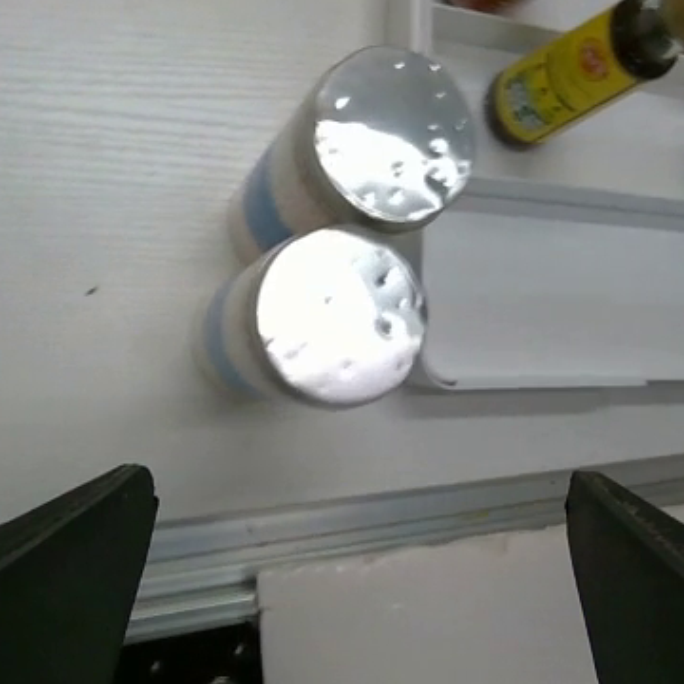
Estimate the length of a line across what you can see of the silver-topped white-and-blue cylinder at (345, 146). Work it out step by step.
Physical size ≈ 4.8 cm
Opposite edges: (331, 68), (360, 225)
Apparent size = √((360 - 331)² + (225 - 68)²) = 160 px
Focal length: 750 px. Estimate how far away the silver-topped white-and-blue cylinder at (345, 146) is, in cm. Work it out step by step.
Distance = focal length · physical size / apparent size = 750 · 4.8 / 160 = 22.5 cm
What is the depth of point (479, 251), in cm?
40.9
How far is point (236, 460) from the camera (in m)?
0.371
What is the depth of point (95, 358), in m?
0.346
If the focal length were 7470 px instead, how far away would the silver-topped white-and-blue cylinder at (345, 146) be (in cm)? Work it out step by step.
Distance = focal length · physical size / apparent size = 7470 · 4.8 / 160 = 224.1 cm
